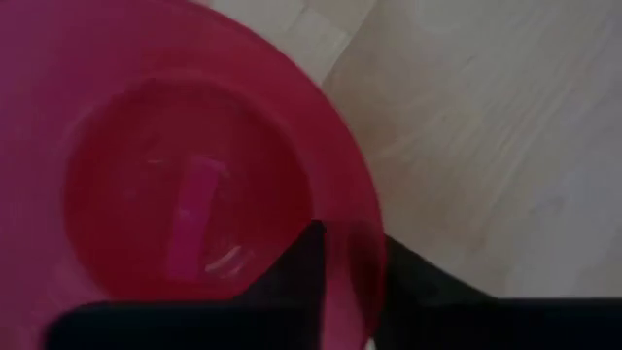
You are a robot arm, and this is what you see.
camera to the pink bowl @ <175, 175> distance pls Somewhere near 116 millimetres.
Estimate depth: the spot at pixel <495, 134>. Estimated at 120 millimetres.
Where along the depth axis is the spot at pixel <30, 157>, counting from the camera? It's 113 millimetres away.
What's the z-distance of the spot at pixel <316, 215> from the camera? The depth is 120 millimetres.
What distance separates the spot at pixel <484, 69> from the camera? Maybe 115 millimetres.
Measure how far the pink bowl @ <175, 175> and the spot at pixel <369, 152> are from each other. Straight line: 73 millimetres.
